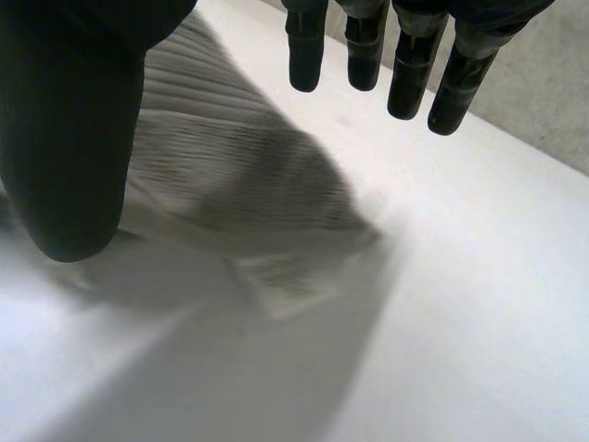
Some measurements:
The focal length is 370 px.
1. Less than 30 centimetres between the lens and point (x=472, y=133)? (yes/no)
no
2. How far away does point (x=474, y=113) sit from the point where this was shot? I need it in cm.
around 59.9 centimetres
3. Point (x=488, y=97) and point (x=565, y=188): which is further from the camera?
point (x=488, y=97)
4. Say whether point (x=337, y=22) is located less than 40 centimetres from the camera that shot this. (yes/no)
no
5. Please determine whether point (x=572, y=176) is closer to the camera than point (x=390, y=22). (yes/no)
yes
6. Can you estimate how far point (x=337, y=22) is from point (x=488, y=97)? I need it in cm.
around 29.2 centimetres
